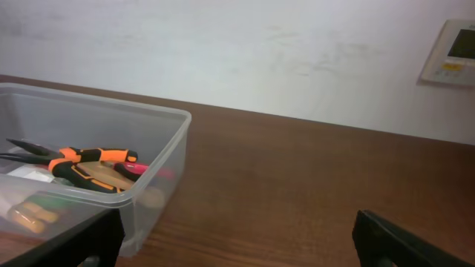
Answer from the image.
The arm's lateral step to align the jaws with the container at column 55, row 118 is 29.6 cm left.
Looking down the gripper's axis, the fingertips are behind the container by 29.0 cm.
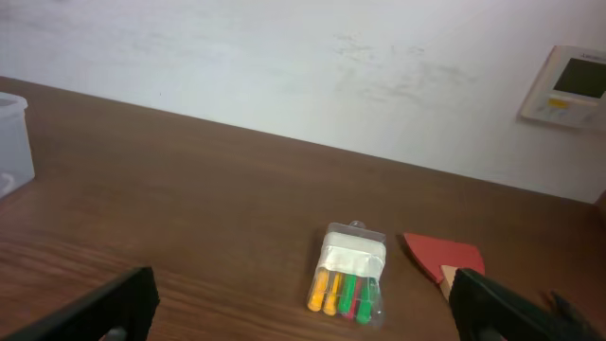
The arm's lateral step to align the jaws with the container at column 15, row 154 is 32.1 cm left.
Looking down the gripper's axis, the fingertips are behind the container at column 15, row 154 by 24.3 cm.
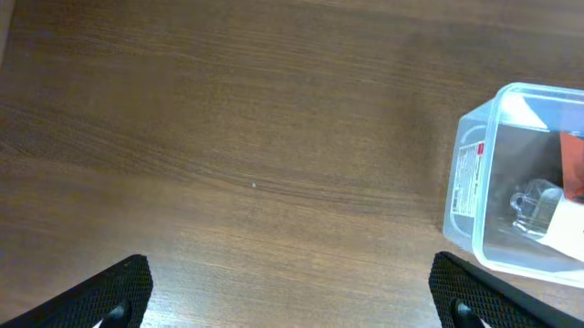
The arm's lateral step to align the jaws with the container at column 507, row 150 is 27.9 cm right.
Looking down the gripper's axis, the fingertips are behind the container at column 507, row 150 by 28.1 cm.
